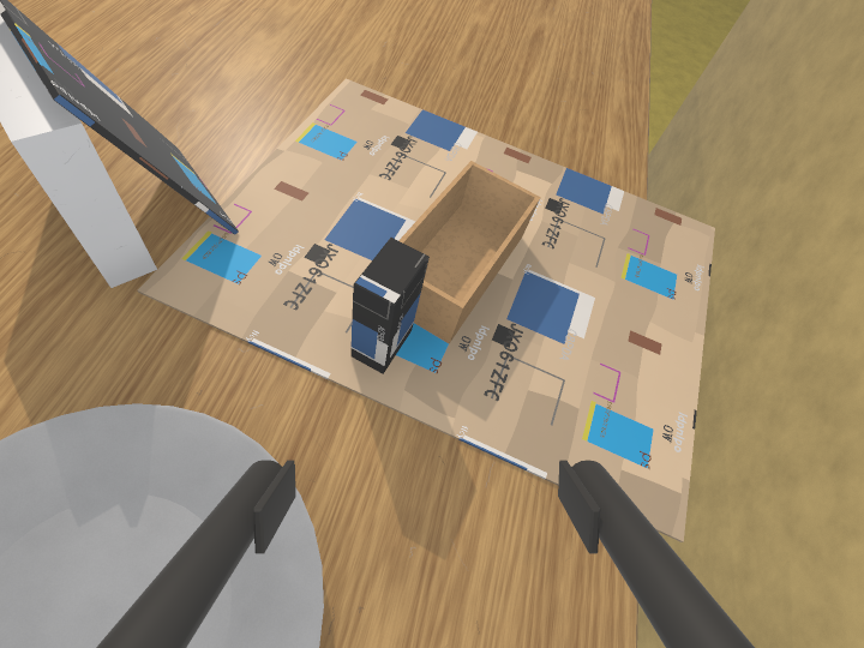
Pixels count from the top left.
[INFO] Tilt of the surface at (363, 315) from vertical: 0 deg
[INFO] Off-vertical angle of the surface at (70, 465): 70 deg
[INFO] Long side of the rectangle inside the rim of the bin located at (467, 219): 12.1 centimeters
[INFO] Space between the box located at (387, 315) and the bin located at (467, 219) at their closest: 0.7 centimeters
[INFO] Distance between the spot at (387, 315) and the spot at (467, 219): 17.6 centimeters
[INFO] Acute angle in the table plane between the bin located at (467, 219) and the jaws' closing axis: 59 deg
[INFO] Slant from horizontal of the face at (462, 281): 0 deg
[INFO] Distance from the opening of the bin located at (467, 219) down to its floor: 4.3 centimeters
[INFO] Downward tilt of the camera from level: 57 deg
